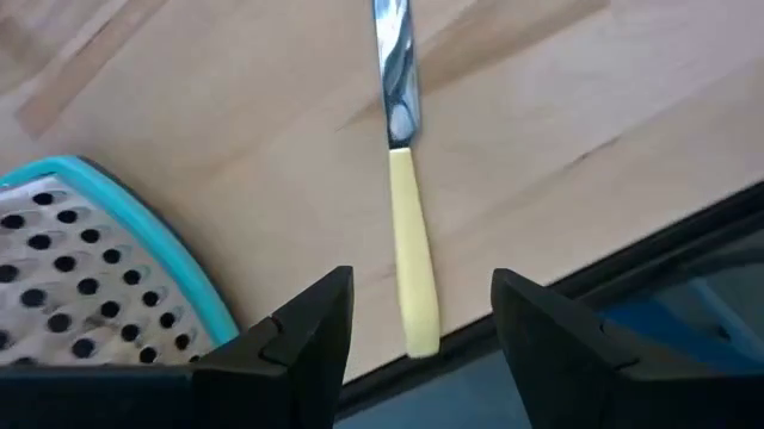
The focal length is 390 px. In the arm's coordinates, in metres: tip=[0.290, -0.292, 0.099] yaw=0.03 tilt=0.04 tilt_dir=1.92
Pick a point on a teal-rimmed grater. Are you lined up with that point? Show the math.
Teal-rimmed grater: at (82, 257)
Where the gripper would land: (408, 207)
Offset right in the image ~ -0.138 m
Offset up in the image ~ -0.013 m
Image right, in the arm's axes = (cos(yaw), sin(yaw)) = (cos(0.03), sin(0.03)) = (1.000, 0.030)
Image up, in the arm's axes = (-sin(yaw), cos(yaw)) = (-0.030, 1.000)
Move = offset right * image right + offset up * image up = -0.138 * (1.000, 0.030) + (-0.013) * (-0.030, 1.000) = (-0.138, -0.017) m
New position = tip + move = (0.290, -0.292) + (-0.138, -0.017) = (0.152, -0.309) m
Length of the move = sqrt((-0.138)**2 + (-0.017)**2) = 0.139 m
Lined up (within 0.02 m)? 0.139 >= 0.02, so no
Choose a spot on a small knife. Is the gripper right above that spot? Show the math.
Small knife: at (411, 238)
Where the gripper would land: (408, 207)
Offset right in the image ~ 0.002 m
Offset up in the image ~ -0.016 m
Image right, in the arm's axes = (cos(yaw), sin(yaw)) = (cos(0.03), sin(0.03)) = (1.000, 0.030)
Image up, in the arm's axes = (-sin(yaw), cos(yaw)) = (-0.030, 1.000)
Move = offset right * image right + offset up * image up = 0.002 * (1.000, 0.030) + (-0.016) * (-0.030, 1.000) = (0.002, -0.016) m
New position = tip + move = (0.290, -0.292) + (0.002, -0.016) = (0.292, -0.308) m
Length of the move = sqrt(0.002**2 + (-0.016)**2) = 0.016 m
Lined up (within 0.02 m)? 0.016 < 0.02, so yes
